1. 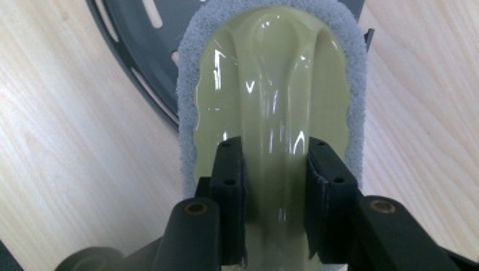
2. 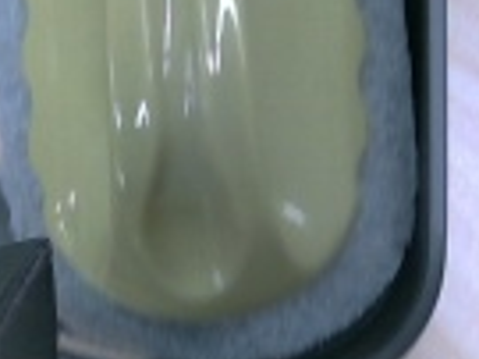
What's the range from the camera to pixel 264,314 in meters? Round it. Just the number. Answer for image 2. 0.14
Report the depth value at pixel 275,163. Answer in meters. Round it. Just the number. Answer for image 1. 0.09
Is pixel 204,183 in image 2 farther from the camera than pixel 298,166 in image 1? Yes
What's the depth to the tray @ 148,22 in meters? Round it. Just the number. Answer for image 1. 0.23
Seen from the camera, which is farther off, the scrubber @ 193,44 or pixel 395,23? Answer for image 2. pixel 395,23
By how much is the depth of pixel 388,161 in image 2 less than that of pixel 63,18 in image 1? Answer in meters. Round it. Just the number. 0.09
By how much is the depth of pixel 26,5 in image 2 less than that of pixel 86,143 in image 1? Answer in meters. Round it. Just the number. 0.10
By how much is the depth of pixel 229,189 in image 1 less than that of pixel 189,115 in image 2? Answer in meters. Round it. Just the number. 0.05
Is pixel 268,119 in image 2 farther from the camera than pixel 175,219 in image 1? Yes
